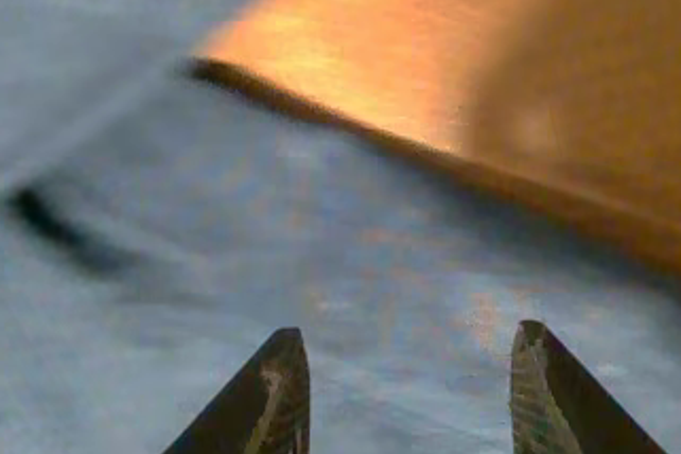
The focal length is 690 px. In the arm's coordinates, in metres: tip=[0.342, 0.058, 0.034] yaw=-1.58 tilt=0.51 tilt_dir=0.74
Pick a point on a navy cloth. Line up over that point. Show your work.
Navy cloth: at (54, 68)
Going straight down, the gripper lands at: (489, 288)
Error right in the image ≈ -0.112 m
Error up in the image ≈ 0.044 m
Image right, in the arm's axes = (cos(yaw), sin(yaw)) = (cos(-1.58), sin(-1.58)) = (-0.009, -1.000)
Image up, in the arm's axes = (-sin(yaw), cos(yaw)) = (1.000, -0.009)
Move = error right · image right + error up · image up = -0.112 · (-0.009, -1.000) + 0.044 · (1.000, -0.009) = (0.045, 0.112) m
Goal = tip + move = (0.342, 0.058) + (0.045, 0.112) = (0.387, 0.170) m
Distance to move = √(0.045² + 0.112²) = 0.121 m
Lined up already (within 0.02 m)? 0.121 ≥ 0.02, so no
